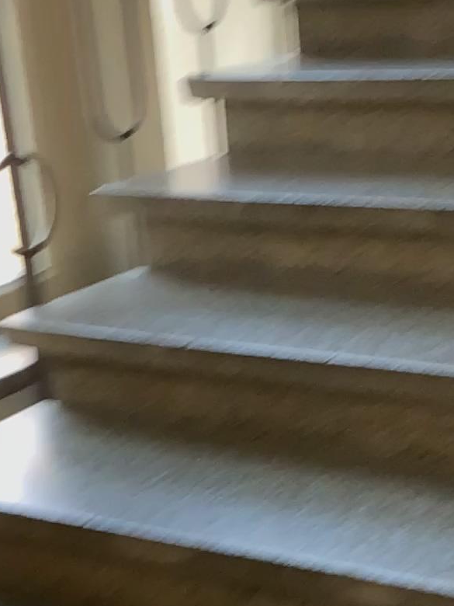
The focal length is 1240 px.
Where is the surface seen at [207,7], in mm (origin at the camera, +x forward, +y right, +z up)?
(3270, -47, 751)

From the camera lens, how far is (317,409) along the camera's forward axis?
183 cm

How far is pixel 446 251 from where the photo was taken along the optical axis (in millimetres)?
2021

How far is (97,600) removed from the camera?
1734 millimetres

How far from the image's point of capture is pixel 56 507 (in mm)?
1722

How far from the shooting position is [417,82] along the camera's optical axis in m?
2.28

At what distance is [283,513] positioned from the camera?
1.68 meters

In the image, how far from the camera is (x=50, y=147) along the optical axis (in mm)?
2314

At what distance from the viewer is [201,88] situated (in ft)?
8.20

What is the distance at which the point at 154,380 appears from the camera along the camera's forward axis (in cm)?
195
